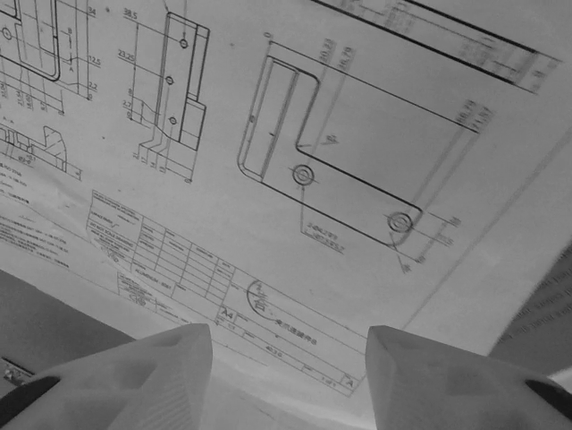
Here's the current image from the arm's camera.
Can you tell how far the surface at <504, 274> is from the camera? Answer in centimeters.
12.4

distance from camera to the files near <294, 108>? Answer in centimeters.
12.2

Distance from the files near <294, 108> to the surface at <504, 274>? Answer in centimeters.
9.5

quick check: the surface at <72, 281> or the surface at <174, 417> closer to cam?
surface at <174, 417>

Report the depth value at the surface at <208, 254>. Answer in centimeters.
17.1

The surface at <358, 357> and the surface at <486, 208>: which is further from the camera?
surface at <358, 357>

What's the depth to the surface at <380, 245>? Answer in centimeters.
13.6

